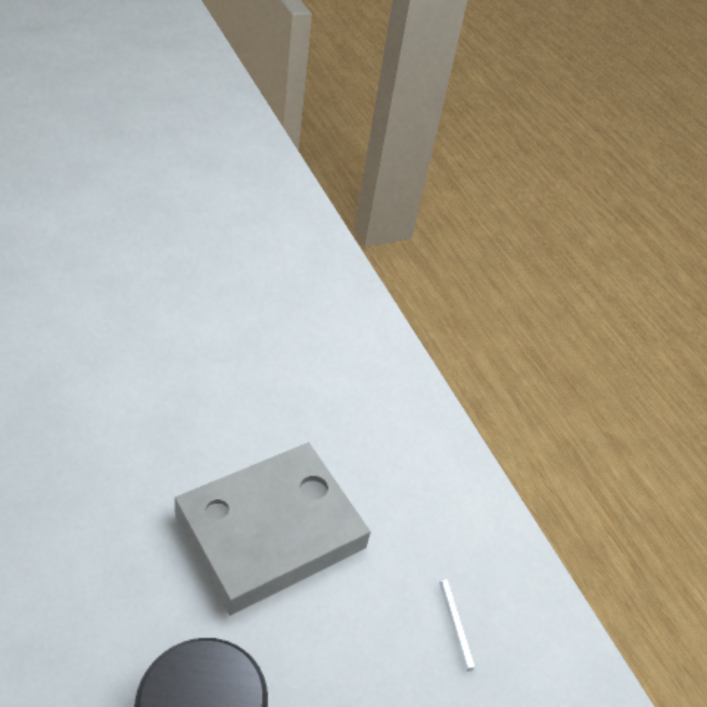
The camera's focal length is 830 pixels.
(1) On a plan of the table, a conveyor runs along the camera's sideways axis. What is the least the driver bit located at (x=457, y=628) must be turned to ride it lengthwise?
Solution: 78°.
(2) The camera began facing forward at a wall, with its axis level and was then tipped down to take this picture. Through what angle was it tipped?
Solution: 46°.
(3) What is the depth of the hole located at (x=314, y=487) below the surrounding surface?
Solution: 0.8 centimeters.
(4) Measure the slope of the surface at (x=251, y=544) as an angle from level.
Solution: 0°.
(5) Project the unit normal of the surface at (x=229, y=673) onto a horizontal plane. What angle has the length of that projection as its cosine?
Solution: 90°.
